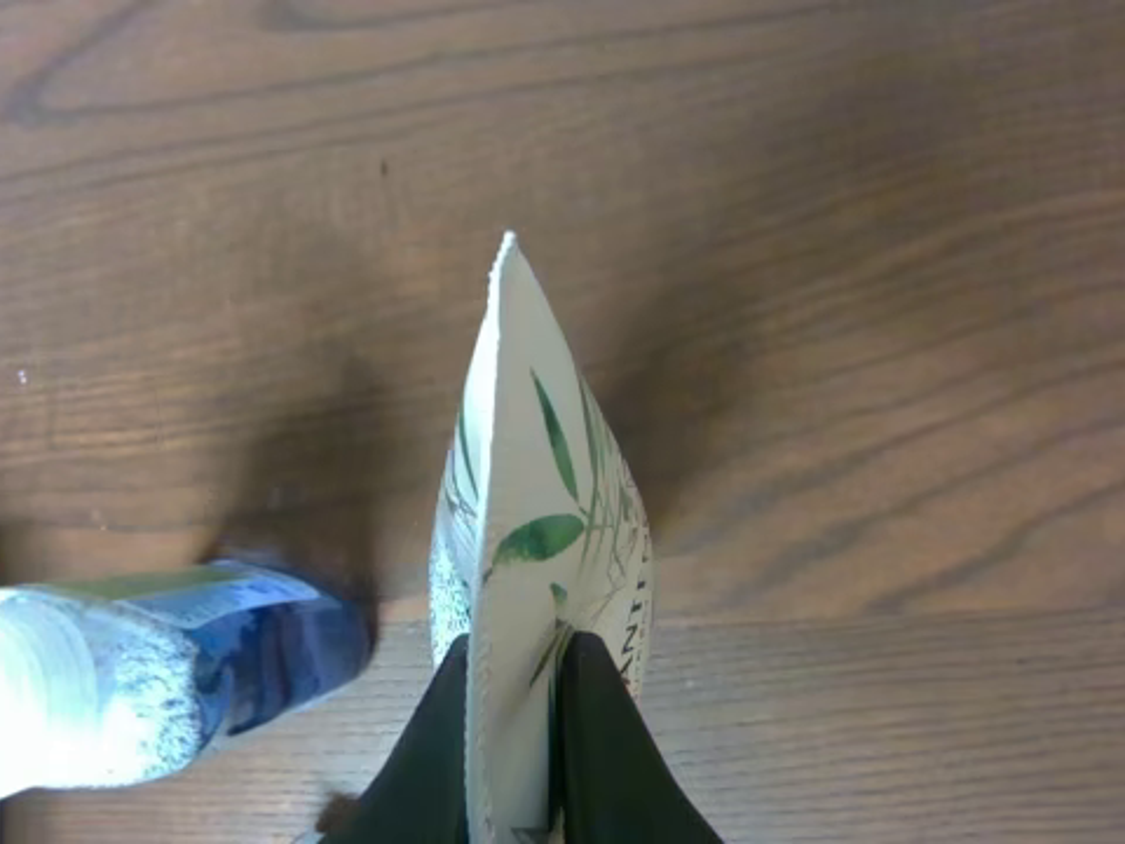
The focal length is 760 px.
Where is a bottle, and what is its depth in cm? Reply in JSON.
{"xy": [78, 683], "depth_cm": 17.5}
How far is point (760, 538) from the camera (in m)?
0.247
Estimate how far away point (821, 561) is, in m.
0.241
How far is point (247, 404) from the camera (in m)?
0.300
